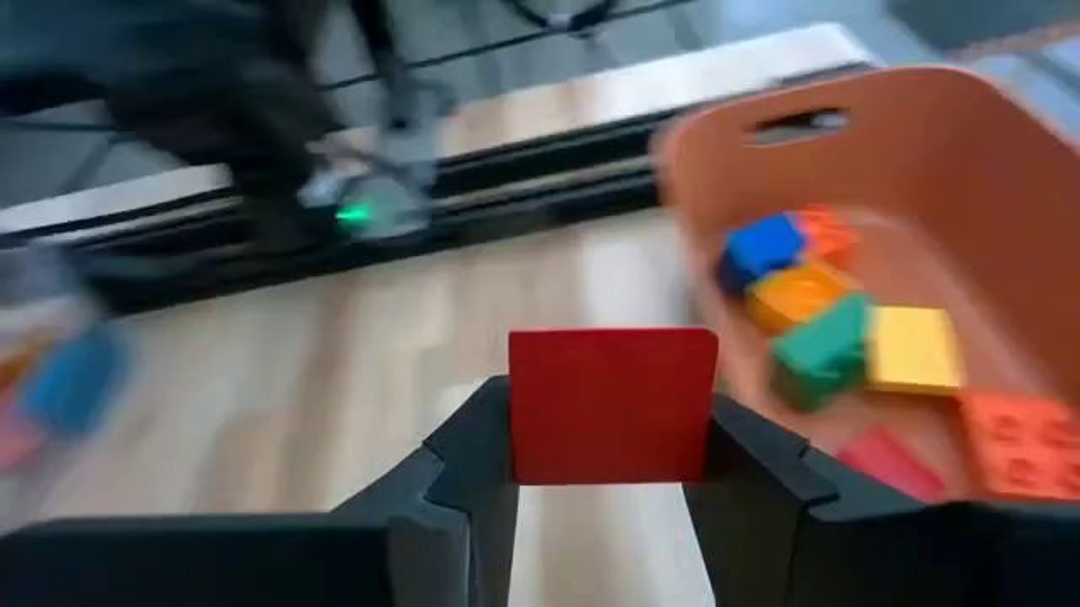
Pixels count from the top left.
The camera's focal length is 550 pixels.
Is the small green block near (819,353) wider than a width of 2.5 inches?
No.
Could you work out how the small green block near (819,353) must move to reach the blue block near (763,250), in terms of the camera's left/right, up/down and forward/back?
Left: 0.4 inches, then up: 1.7 inches, then forward: 1.2 inches.
